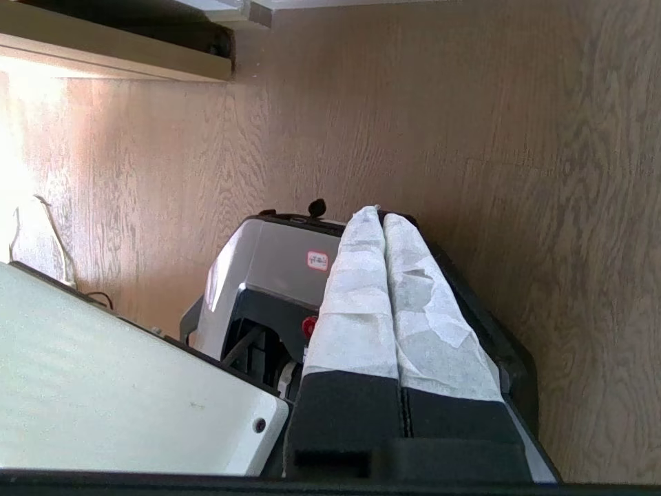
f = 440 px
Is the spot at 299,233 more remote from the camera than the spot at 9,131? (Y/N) N
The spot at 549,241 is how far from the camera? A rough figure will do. 2 ft
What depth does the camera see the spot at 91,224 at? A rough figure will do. 4 ft
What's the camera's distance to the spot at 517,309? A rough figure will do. 2 ft
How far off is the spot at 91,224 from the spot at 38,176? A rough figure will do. 1 ft
